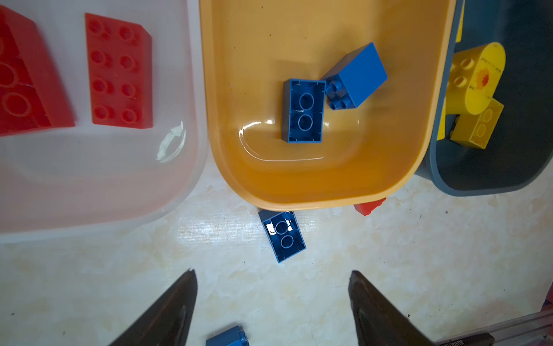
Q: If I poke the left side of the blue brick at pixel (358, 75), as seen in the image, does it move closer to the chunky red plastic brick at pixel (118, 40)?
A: No.
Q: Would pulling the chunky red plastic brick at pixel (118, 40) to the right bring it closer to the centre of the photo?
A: Yes.
